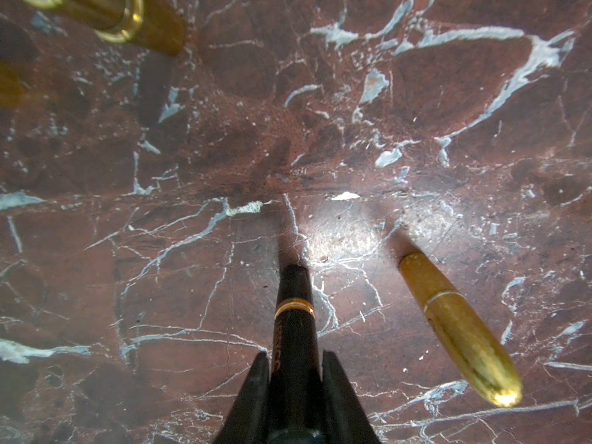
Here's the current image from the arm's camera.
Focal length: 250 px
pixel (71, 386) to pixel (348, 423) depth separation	5 in
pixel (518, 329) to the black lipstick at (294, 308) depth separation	2 in
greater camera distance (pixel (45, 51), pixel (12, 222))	Pixel (12, 222)
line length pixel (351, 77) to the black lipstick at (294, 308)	4 in
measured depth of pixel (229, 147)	5 in
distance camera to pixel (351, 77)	4 in
